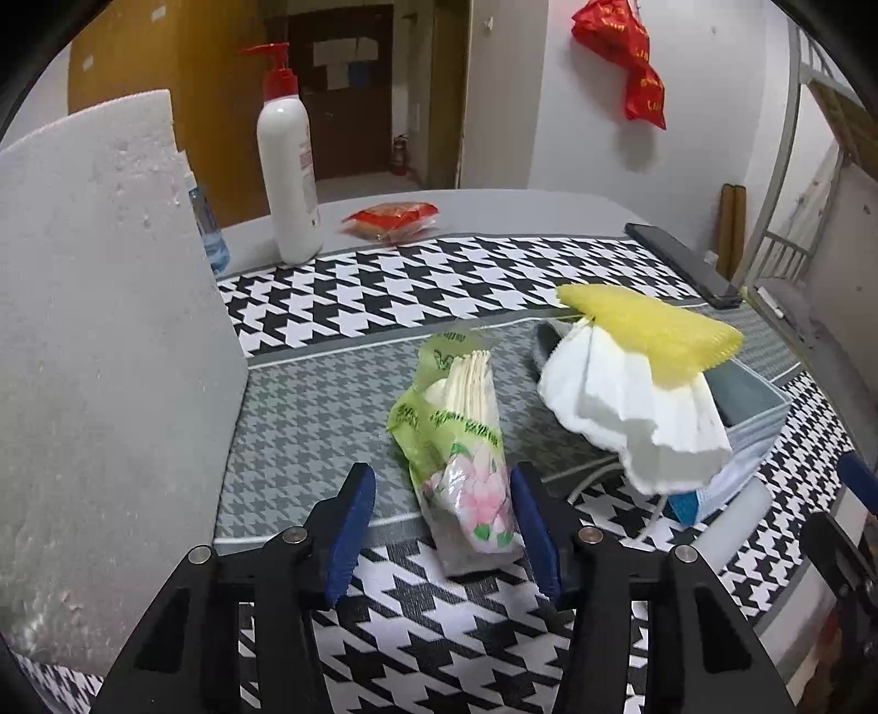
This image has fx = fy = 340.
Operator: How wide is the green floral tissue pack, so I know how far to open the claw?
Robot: 3.5 centimetres
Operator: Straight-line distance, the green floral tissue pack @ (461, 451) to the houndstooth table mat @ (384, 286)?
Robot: 16.8 centimetres
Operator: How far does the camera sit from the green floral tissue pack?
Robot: 10.3 centimetres
